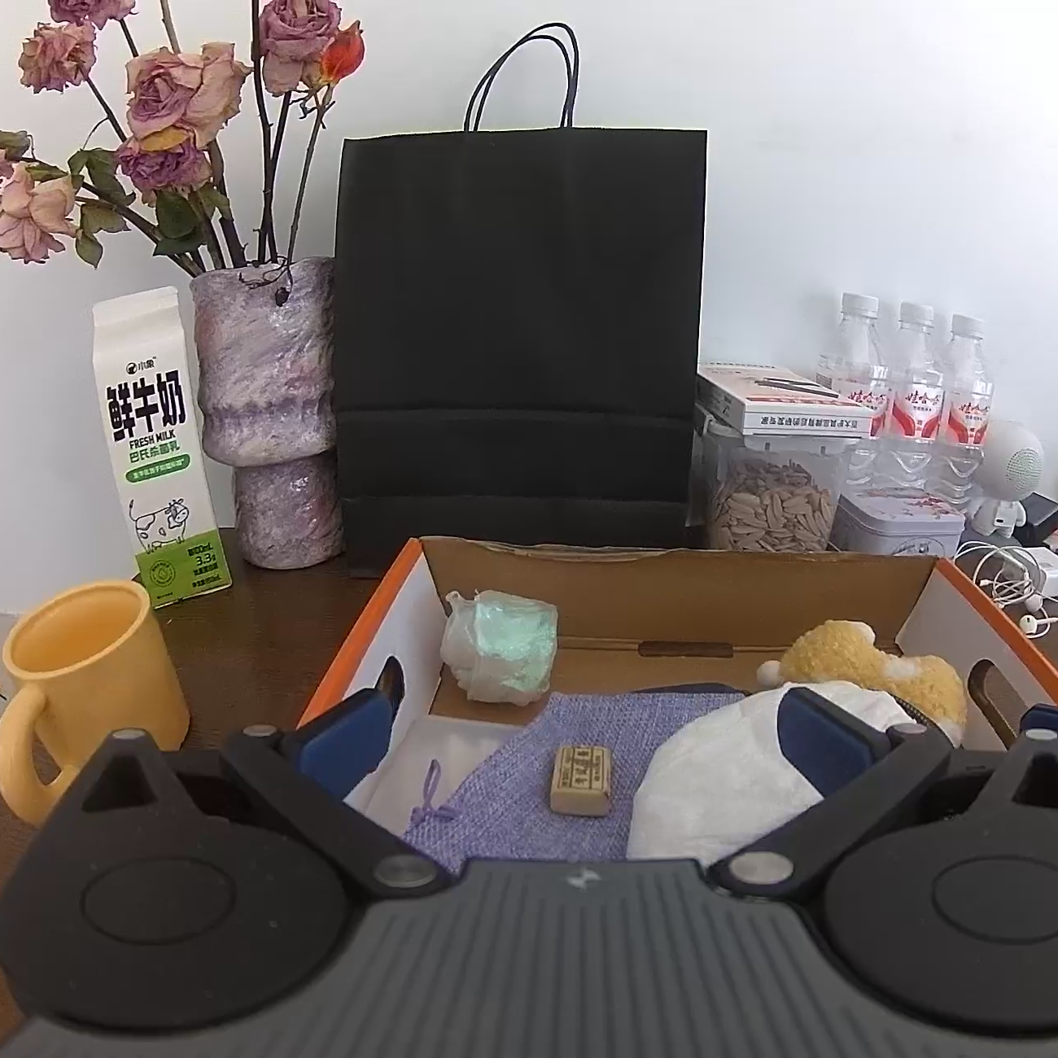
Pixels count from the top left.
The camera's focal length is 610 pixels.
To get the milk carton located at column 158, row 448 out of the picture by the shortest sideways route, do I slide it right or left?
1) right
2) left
2)
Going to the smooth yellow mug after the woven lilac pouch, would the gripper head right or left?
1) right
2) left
2)
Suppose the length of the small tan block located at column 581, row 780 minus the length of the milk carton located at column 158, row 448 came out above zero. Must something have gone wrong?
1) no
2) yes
2)
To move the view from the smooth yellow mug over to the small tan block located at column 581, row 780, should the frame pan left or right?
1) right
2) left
1)
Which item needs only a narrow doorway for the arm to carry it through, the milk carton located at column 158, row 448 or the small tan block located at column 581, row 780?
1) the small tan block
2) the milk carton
1)
